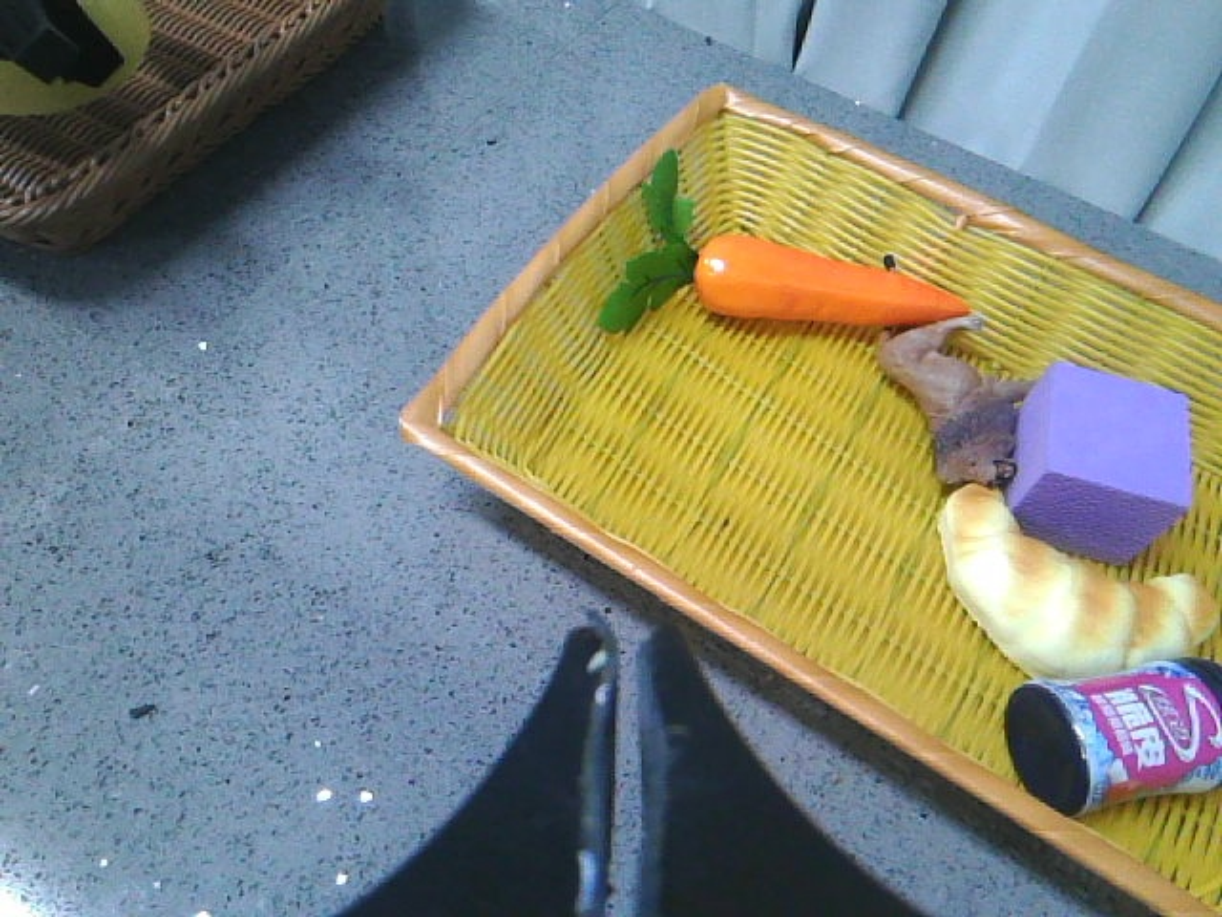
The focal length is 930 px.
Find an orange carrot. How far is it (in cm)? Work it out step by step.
Pixel: (749, 277)
Edges: (695, 273), (943, 289)
Span in the image = √((943 - 695)² + (289 - 273)²) = 249 px
True span ≈ 12.6 cm
Distance from the camera = focal length · true span / span in the image = 930 · 12.6 / 249 = 47.1 cm
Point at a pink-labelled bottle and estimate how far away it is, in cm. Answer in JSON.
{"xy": [1135, 734], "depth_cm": 33.4}
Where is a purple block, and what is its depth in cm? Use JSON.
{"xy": [1100, 486], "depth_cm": 38.8}
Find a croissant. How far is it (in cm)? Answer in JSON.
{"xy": [1054, 612], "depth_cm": 37.4}
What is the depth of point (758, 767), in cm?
8.1
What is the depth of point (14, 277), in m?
0.459
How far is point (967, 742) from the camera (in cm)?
37.4
